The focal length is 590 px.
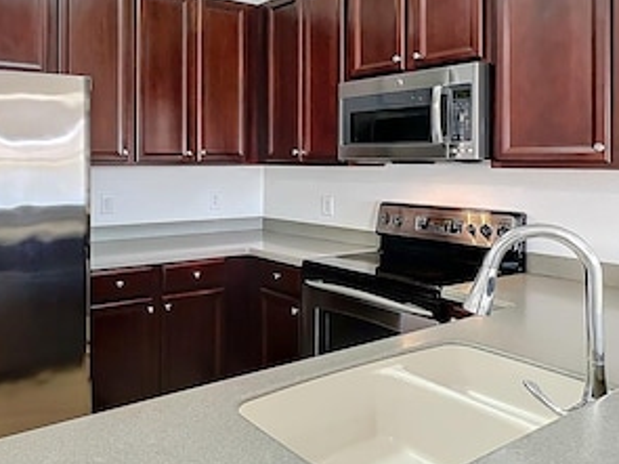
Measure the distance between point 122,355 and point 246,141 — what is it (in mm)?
1457

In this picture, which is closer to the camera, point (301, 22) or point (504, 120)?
point (504, 120)

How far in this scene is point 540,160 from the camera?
2290 millimetres

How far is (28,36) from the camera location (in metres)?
2.53

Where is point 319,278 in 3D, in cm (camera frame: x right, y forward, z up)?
(2, 271, -19)

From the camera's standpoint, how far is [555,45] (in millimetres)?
2210

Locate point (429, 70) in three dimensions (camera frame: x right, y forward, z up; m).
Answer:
(0.48, 2.54, 0.68)

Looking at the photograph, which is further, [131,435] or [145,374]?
[145,374]

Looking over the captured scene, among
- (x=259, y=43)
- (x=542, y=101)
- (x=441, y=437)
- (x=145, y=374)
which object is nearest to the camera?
(x=441, y=437)

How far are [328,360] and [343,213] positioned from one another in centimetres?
210

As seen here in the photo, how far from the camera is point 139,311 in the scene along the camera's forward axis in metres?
2.75

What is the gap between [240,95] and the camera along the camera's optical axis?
344 centimetres

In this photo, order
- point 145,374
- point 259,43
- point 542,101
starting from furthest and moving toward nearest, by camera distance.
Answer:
1. point 259,43
2. point 145,374
3. point 542,101

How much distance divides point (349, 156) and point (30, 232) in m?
1.52

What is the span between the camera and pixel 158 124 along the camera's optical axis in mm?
3057

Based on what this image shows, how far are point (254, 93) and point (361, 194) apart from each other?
876 millimetres

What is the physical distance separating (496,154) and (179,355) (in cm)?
170

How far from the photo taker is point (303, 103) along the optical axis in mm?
3193

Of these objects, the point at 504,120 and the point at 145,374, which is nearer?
the point at 504,120

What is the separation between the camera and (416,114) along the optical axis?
2586 mm

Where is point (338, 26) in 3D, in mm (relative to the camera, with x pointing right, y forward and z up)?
(133, 2956, 1040)

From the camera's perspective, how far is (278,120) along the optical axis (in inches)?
133

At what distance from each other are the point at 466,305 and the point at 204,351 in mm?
2089
